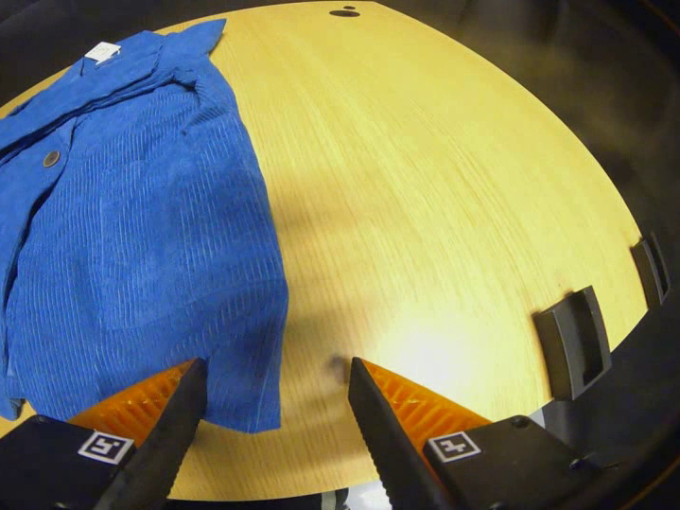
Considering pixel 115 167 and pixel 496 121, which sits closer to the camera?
pixel 115 167

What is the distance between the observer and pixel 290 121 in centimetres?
24.5

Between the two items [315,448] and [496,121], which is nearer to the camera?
[315,448]

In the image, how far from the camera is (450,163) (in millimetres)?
240

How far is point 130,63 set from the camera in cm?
28.2

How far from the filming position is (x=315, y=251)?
0.638 feet

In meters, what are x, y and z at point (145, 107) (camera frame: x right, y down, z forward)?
(-0.198, -0.186, 0.241)

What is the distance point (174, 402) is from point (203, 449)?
3.17 inches

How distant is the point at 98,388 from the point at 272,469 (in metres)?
0.12

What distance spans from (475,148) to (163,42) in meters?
0.51

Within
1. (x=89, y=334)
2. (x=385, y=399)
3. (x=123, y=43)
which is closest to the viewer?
(x=385, y=399)

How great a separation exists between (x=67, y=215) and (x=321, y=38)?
415mm

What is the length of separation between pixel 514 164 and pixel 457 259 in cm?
15.0

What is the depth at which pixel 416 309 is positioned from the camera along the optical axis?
18.6 cm

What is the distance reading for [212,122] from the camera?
0.754 ft

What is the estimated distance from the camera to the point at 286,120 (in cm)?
24.5

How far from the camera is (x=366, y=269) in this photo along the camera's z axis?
0.634 ft

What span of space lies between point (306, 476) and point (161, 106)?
386mm

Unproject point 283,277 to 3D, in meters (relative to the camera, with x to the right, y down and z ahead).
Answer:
(-0.033, 0.015, 0.175)

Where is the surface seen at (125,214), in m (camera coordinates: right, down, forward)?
(-0.159, -0.036, 0.184)

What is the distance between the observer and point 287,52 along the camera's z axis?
12.14 inches

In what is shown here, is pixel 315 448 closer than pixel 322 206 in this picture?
Yes

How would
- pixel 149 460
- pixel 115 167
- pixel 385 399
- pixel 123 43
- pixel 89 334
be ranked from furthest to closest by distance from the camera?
pixel 123 43 > pixel 115 167 > pixel 89 334 > pixel 385 399 > pixel 149 460
